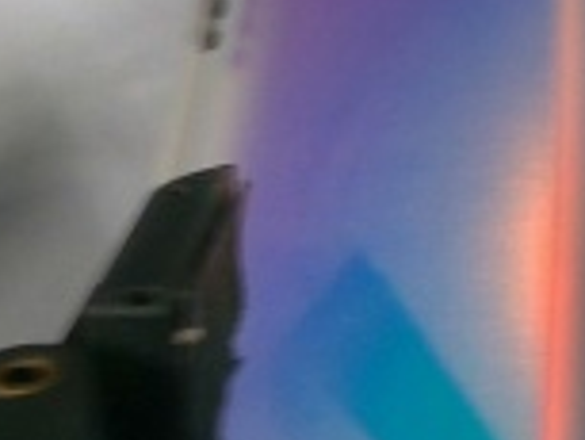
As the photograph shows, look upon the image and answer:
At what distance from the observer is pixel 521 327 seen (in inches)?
3.21

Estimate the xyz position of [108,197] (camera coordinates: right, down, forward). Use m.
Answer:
(-0.071, -0.009, 0.325)

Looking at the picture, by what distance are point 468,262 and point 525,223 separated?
1.1cm

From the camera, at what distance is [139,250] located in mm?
88

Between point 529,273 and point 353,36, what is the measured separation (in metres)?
0.06

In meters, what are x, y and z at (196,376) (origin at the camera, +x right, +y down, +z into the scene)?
(-0.009, 0.014, 0.078)

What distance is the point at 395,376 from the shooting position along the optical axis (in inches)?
3.44

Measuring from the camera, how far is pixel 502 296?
0.295 ft

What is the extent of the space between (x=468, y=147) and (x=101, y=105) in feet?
0.89

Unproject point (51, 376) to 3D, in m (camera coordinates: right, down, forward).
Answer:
(-0.020, 0.013, 0.072)

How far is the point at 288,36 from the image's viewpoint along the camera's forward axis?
0.452 ft

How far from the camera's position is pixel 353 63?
0.13 meters

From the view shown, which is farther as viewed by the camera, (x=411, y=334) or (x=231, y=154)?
(x=231, y=154)

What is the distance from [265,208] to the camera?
11.3 cm

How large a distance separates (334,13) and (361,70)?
13 millimetres

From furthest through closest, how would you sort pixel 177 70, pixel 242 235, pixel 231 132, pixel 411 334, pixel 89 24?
1. pixel 89 24
2. pixel 177 70
3. pixel 231 132
4. pixel 242 235
5. pixel 411 334

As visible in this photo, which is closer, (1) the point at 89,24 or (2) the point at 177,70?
(2) the point at 177,70

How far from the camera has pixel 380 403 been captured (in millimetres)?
87

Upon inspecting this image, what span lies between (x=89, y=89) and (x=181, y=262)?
0.975 feet

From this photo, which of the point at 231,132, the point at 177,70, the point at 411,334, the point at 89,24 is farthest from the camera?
the point at 89,24

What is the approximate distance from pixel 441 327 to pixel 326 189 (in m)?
0.04

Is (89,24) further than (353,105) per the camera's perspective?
Yes

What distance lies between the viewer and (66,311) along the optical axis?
12.07 inches
